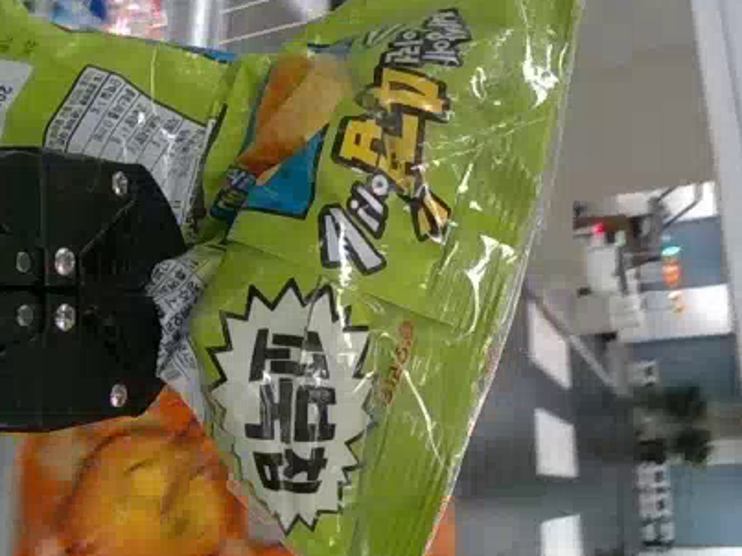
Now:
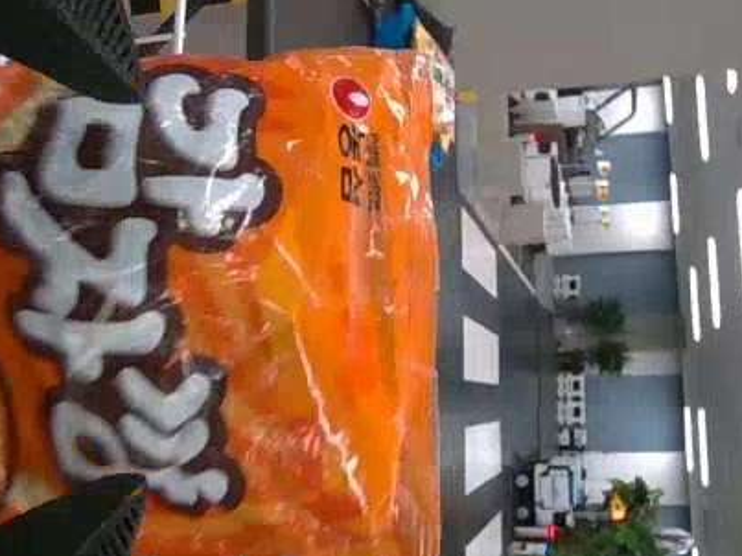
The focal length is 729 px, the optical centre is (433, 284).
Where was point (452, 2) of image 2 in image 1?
hidden
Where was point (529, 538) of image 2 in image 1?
out of view
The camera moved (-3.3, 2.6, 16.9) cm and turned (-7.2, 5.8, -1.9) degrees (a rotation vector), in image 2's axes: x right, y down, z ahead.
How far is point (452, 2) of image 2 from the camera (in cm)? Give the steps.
Match in image 1: hidden, so can't triangulate
Depth ≈ 175.3 cm
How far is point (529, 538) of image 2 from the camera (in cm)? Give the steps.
Match in image 1: out of view, so can't triangulate
Depth ≈ 753.8 cm
